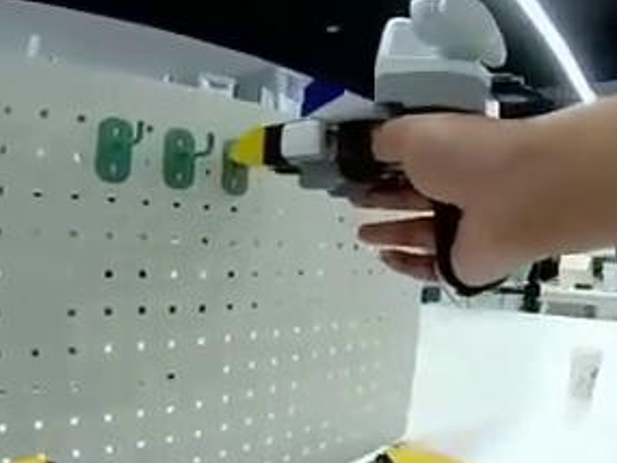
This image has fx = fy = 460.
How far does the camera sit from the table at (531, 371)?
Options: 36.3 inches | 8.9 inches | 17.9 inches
36.3 inches
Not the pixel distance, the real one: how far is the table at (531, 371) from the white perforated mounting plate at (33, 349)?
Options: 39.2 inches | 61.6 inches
39.2 inches
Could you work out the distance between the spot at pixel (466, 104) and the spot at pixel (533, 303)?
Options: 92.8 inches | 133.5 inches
92.8 inches
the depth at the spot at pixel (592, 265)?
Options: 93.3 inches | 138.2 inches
138.2 inches
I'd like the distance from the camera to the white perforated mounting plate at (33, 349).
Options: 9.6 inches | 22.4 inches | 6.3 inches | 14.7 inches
9.6 inches
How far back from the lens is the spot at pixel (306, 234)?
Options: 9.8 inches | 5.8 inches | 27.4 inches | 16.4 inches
16.4 inches
